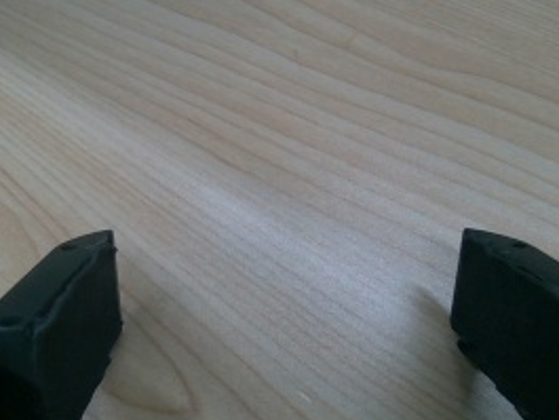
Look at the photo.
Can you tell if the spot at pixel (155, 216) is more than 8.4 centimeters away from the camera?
yes

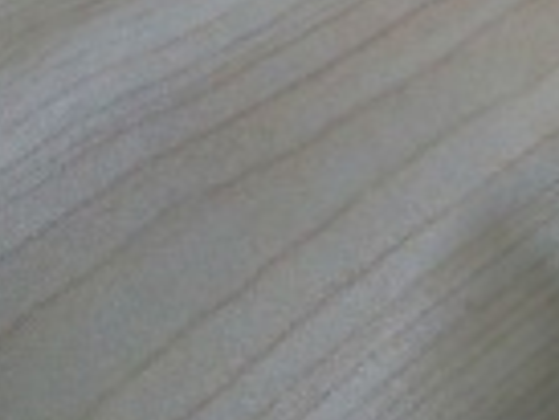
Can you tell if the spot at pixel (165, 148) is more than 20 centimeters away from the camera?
no

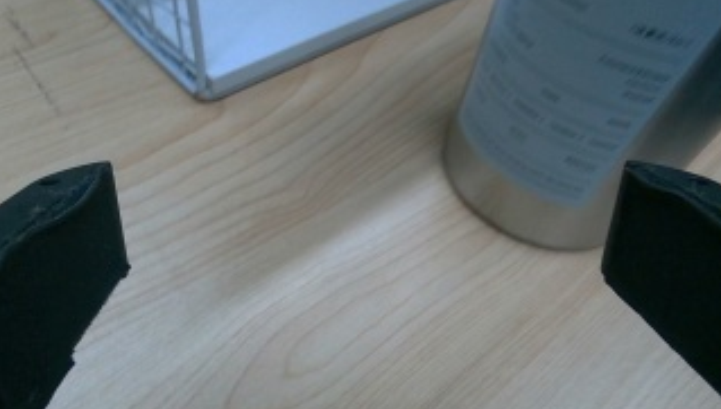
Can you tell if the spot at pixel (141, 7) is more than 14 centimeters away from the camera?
yes

